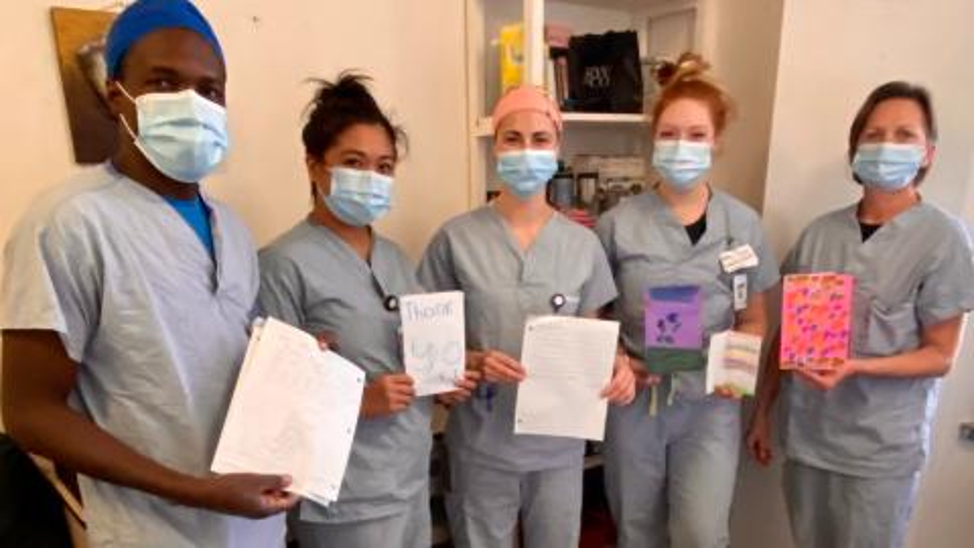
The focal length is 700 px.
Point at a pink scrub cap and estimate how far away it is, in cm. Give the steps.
Location: (526, 102)
Edges: (498, 104), (557, 106)
Size in the image = √((557 - 498)² + (106 - 104)²) = 59 px
True size ≈ 13.9 cm
Depth = focal length × true size / size in the image = 700 × 13.9 / 59 = 164.9 cm
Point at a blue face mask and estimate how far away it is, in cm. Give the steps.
Location: (179, 132)
Edges: (118, 86), (222, 159)
Size in the image = √((222 - 118)² + (159 - 86)²) = 127 px
True size ≈ 20.4 cm
Depth = focal length × true size / size in the image = 700 × 20.4 / 127 = 112.4 cm
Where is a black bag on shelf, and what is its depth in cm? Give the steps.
Location: (605, 74)
Edges: (599, 35), (611, 110)
Size in the image = √((611 - 599)² + (110 - 35)²) = 76 px
True size ≈ 23.2 cm
Depth = focal length × true size / size in the image = 700 × 23.2 / 76 = 213.7 cm
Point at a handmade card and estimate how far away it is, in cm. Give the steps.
Location: (816, 319)
Edges: (808, 368), (824, 272)
Size in the image = √((824 - 808)² + (368 - 272)²) = 97 px
True size ≈ 23.1 cm
Depth = focal length × true size / size in the image = 700 × 23.1 / 97 = 166.7 cm
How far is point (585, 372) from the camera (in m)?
1.58
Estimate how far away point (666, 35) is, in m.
2.38
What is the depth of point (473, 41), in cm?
204.6
